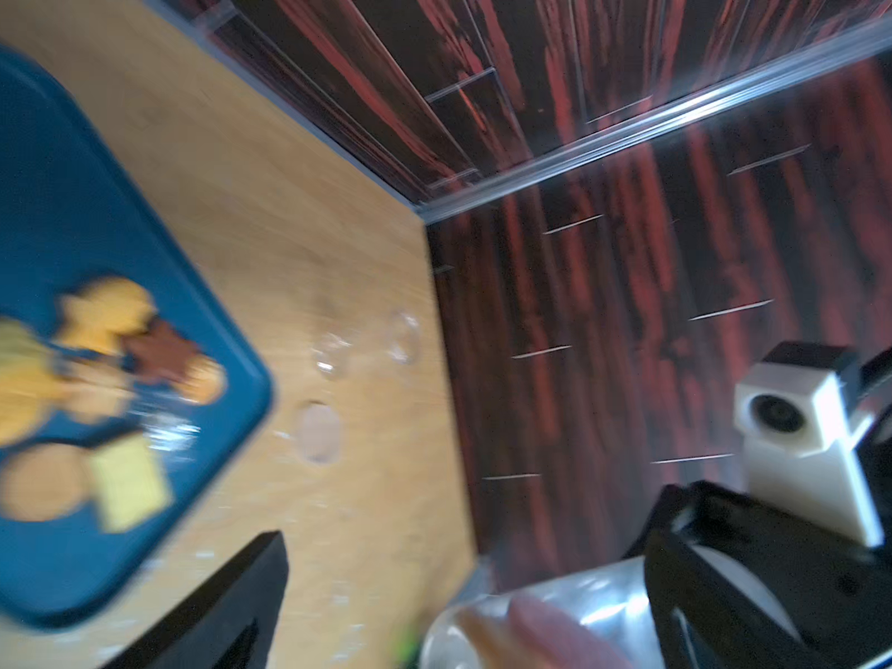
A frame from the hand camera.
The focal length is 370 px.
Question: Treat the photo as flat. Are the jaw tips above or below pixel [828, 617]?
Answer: above

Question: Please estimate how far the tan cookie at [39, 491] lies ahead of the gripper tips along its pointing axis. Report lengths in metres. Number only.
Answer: 0.099

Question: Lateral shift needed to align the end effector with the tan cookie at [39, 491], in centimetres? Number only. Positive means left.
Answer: 25.1

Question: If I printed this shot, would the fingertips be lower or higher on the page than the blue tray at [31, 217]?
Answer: lower

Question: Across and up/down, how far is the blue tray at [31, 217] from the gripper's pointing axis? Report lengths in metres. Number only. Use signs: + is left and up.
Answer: (0.285, 0.043)

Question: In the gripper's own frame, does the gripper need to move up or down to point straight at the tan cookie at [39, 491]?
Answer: down

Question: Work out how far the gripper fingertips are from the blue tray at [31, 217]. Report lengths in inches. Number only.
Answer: 13.7

